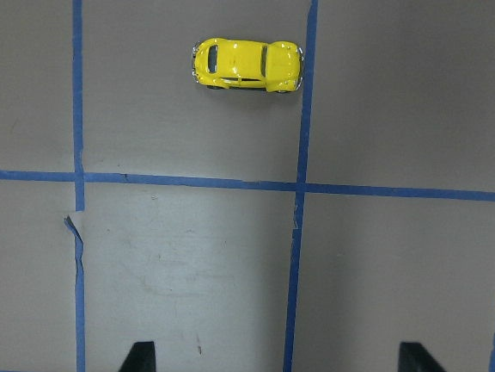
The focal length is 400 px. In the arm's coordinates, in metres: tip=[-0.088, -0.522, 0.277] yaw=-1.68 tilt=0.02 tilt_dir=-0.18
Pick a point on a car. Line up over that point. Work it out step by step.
Car: at (224, 64)
Going straight down, the gripper lands at: (255, 234)
Error right in the image: about -0.028 m
Error up in the image: about 0.175 m
Image right, in the arm's axes = (cos(yaw), sin(yaw)) = (cos(-1.68), sin(-1.68)) = (-0.109, -0.994)
Image up, in the arm's axes = (-sin(yaw), cos(yaw)) = (0.994, -0.109)
Move = error right * image right + error up * image up = -0.028 * (-0.109, -0.994) + 0.175 * (0.994, -0.109) = (0.177, 0.009) m
Goal = tip + move = (-0.088, -0.522) + (0.177, 0.009) = (0.089, -0.513) m
Length of the move = sqrt(0.177^2 + 0.009^2) = 0.177 m
Lined up before moving (within 0.02 m)? 0.177 >= 0.02, so no
